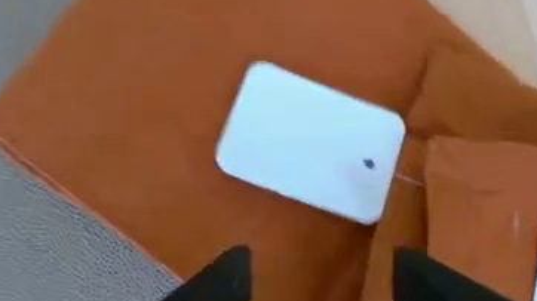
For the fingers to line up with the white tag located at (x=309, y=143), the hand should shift 0.003 metres left.
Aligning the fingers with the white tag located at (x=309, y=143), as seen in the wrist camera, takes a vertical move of 0.017 metres up.
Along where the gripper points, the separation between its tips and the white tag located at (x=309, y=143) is 0.043 metres.
